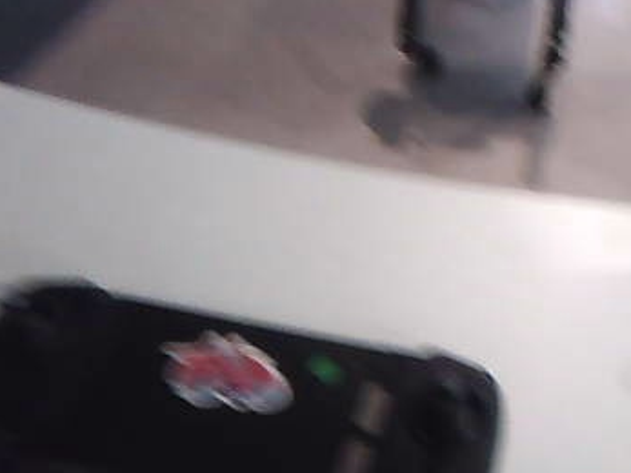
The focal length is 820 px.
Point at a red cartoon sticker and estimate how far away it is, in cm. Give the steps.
Pixel: (215, 370)
Endpoints: (168, 365), (283, 377)
Apparent size = √((283 - 168)² + (377 - 365)²) = 116 px
Physical size ≈ 4.7 cm
Depth = focal length · physical size / apparent size = 820 · 4.7 / 116 = 33.2 cm
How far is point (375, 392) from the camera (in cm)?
32.5
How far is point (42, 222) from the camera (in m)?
0.422
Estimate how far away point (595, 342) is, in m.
0.378
